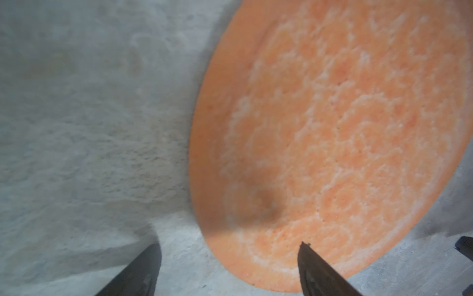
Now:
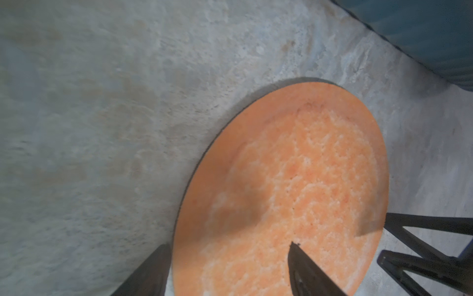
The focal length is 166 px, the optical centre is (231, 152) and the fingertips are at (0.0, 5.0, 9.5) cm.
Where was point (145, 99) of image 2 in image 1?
out of view
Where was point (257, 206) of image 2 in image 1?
[290, 120]
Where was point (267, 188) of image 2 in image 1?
[304, 95]
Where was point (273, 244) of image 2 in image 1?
[308, 171]
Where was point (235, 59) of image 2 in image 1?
out of view
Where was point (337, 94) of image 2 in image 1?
out of view
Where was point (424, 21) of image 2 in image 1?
out of view
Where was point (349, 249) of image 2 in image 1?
[404, 189]
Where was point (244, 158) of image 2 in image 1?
[274, 47]
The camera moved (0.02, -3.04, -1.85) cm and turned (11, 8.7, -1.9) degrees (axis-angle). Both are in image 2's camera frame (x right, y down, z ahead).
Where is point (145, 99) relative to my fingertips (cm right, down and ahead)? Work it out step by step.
Match in image 1: out of view, so can't triangulate
Depth by eye ~ 8.1 cm
Right of the camera ~ -4.2 cm
Down from the camera ~ -2.4 cm
Offset = (right, down, depth) - fingertips = (-4.2, -2.4, 8.1) - (0.0, 5.0, 9.5) = (-4.2, -7.4, -1.4) cm
If I closed now, would that point be between the fingertips? no
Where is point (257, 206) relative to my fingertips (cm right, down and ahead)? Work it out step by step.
Match in image 1: (290, 120)
Lens distortion: small, but non-square pixels can throw off triangulation
Depth by eye ~ 11.2 cm
Right of the camera ~ 1.7 cm
Down from the camera ~ 3.5 cm
Offset = (right, down, depth) - fingertips = (1.7, 3.5, 11.2) - (0.0, 5.0, 9.5) = (1.7, -1.5, 1.7) cm
If I closed now, would that point be between the fingertips? no
